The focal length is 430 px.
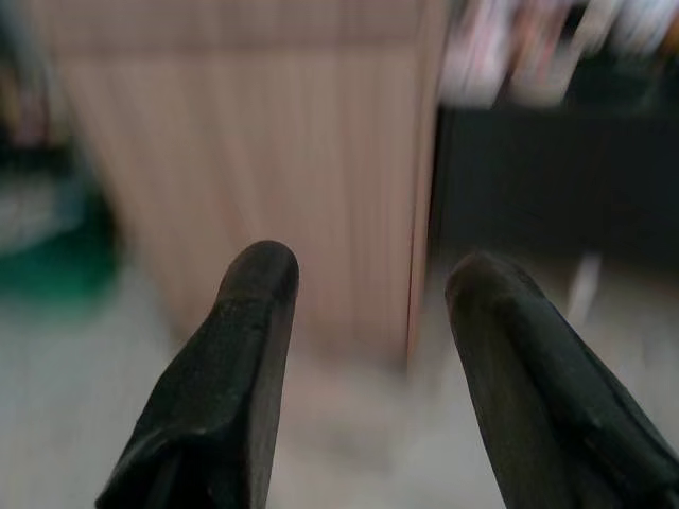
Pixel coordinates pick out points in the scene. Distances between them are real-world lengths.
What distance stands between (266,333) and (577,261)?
96.7 cm

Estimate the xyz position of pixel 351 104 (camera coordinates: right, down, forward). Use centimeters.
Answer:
(1.5, -20.6, 58.9)

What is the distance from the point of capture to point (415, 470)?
79.4 cm

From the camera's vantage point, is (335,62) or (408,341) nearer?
(335,62)

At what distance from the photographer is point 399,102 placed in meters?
0.572

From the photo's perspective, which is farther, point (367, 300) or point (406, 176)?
point (367, 300)

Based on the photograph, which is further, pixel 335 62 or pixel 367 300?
pixel 367 300

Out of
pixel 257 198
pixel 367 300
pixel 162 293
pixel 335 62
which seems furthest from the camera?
pixel 162 293

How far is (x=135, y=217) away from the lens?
0.856m

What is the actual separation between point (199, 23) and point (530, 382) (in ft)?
2.076

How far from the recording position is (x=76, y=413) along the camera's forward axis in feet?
2.989

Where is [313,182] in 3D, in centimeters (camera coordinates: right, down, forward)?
(-4.3, -11.4, 69.1)

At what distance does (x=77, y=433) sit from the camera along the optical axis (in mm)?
878

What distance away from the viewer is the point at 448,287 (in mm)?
109

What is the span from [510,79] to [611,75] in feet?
0.616

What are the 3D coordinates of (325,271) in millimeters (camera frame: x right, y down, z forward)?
(-29, 34, 820)

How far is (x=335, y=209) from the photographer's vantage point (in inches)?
28.22

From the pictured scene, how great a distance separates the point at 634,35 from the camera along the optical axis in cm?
81.8

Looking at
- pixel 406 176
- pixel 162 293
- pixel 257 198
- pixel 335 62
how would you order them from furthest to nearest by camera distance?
pixel 162 293 > pixel 257 198 > pixel 406 176 > pixel 335 62

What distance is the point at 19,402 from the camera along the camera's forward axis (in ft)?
3.088

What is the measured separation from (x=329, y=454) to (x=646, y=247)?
0.747m

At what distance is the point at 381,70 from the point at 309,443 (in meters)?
0.683

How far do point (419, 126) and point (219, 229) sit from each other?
426 mm
